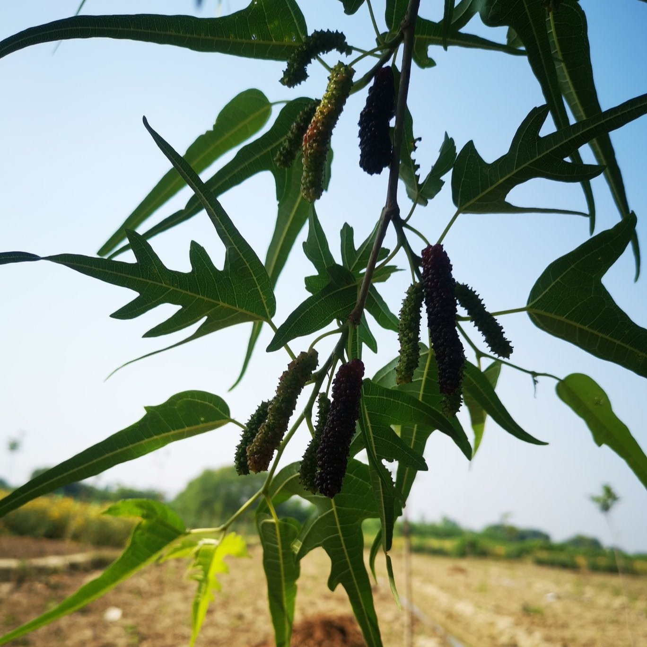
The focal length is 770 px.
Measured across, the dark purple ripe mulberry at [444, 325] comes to 1.2 cm.
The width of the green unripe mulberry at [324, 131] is 1.2 cm.
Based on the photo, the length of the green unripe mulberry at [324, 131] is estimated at 7.1 cm.
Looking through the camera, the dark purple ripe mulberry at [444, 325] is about 35.0 cm away.
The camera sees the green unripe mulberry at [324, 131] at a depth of 38.9 cm.
